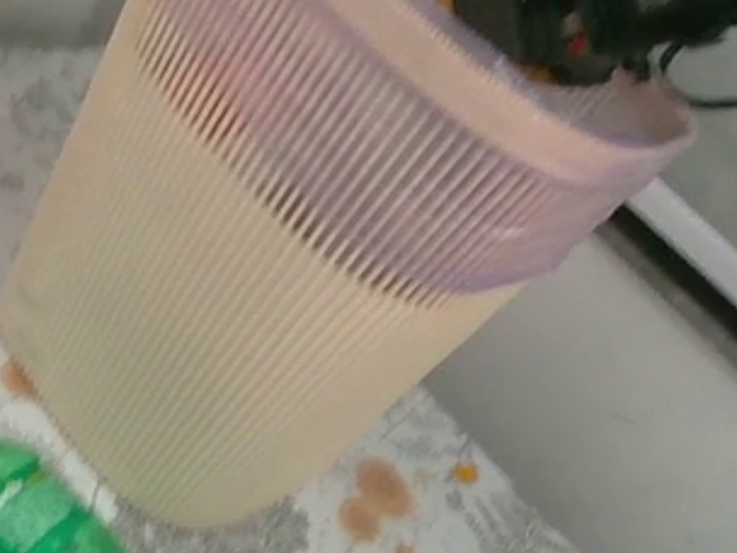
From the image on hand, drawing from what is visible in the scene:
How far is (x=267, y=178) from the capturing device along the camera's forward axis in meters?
0.370

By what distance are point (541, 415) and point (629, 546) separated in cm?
13.5

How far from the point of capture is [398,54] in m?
0.327

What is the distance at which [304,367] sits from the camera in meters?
0.423

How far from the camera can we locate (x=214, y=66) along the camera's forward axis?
0.373 m

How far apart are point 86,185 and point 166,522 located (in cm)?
18.4

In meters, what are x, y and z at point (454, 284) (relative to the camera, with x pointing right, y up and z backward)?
(0.035, -0.004, -0.399)

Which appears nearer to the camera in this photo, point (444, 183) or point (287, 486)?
point (444, 183)

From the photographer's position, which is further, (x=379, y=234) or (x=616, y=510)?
(x=616, y=510)

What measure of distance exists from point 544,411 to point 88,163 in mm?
535

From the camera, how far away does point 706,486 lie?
0.793 meters

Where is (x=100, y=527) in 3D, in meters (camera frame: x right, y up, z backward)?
(-0.117, -0.110, -0.412)

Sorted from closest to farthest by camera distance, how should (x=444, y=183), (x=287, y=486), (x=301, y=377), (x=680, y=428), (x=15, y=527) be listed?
(x=444, y=183) < (x=15, y=527) < (x=301, y=377) < (x=287, y=486) < (x=680, y=428)

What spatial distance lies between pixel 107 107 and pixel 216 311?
104 mm

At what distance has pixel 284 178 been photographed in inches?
14.42

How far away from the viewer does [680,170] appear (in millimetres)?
736

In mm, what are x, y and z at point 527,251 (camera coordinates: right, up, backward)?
(65, 10, -395)

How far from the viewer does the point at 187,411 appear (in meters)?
0.442

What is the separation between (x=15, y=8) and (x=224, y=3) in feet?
1.695

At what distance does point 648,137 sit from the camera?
46.6cm

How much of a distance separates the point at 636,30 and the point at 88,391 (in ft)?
1.005

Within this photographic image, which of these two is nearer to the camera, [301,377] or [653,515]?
[301,377]

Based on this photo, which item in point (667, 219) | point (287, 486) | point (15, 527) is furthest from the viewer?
point (667, 219)
